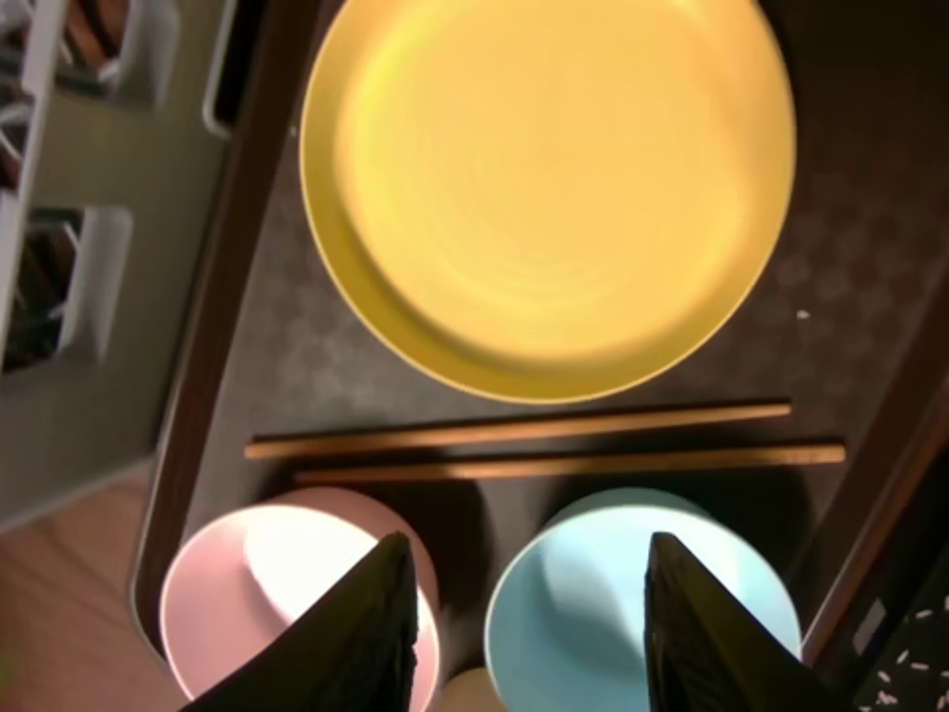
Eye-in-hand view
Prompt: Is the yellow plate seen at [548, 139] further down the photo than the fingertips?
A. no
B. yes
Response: A

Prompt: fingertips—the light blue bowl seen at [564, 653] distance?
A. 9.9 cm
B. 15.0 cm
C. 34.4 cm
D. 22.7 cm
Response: D

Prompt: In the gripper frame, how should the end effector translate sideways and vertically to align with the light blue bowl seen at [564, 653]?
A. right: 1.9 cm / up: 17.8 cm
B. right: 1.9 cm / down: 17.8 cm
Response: B

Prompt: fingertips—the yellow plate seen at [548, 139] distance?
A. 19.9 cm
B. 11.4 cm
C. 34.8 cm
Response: A

